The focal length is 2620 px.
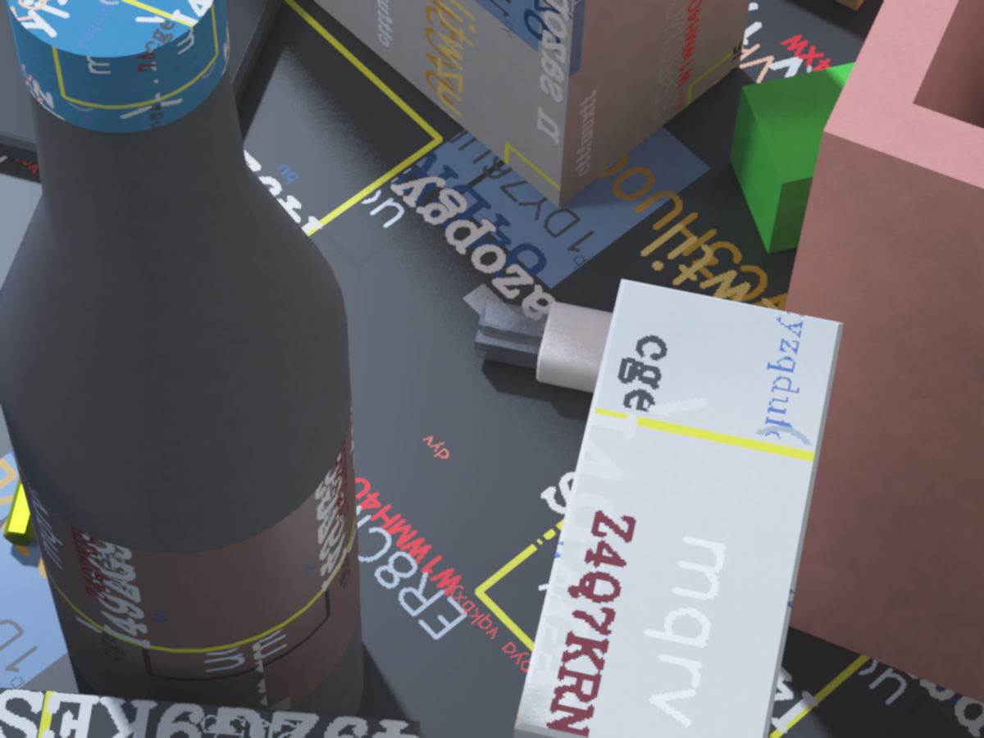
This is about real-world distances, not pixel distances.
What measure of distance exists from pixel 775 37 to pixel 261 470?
0.266 meters

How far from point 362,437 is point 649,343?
175 mm

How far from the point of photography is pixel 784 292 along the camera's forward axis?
611 millimetres

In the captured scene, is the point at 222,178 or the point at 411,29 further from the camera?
the point at 411,29

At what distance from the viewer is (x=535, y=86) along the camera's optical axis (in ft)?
1.944

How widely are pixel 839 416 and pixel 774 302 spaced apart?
4.78 inches

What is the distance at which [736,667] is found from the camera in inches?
15.52

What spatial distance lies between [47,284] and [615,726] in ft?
0.365

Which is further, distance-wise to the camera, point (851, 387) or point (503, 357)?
point (503, 357)

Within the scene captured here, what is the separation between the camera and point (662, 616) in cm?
39.8

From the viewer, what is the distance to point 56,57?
35.5 cm

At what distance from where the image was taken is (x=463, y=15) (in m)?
0.598

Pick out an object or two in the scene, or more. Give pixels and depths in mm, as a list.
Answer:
- bottle (176, 377): 410 mm

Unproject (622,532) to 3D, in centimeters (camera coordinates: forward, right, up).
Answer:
(40.6, 2.0, -2.5)

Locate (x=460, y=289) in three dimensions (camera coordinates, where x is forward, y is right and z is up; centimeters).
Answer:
(61.0, -0.7, 1.8)

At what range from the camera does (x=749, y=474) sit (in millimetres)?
412

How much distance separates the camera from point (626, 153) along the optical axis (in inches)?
24.81

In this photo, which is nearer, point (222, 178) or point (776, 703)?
point (222, 178)
